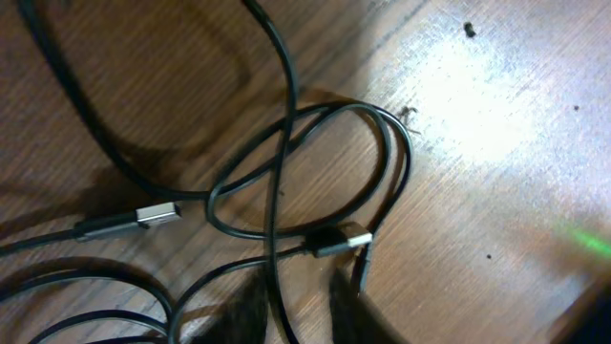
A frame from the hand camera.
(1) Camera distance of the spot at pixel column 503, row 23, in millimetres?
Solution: Roughly 144 mm.
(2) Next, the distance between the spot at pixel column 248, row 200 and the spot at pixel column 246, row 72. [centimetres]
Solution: 5.2 cm or so.
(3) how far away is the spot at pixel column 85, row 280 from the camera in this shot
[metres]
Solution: Looks like 0.122 m.
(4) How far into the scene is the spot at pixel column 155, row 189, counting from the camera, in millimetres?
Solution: Close to 117 mm.
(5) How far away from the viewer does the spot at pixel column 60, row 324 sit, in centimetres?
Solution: Around 12.4 cm.
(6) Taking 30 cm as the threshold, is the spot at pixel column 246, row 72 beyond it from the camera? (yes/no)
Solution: No.
